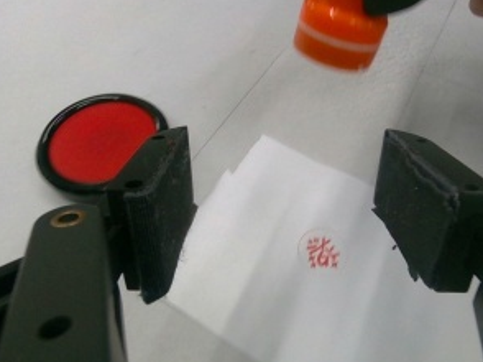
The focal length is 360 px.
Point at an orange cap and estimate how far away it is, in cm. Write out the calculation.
Location: (339, 35)
Edges: (301, 14), (379, 40)
Size in the image = sqrt((379 - 301)**2 + (40 - 14)**2) = 82 px
Actual size ~ 2.4 cm
Distance = focal length * actual size / size in the image = 360 * 2.4 / 82 = 10.5 cm
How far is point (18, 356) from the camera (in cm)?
4.6
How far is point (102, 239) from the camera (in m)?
0.07
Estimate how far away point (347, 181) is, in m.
0.19
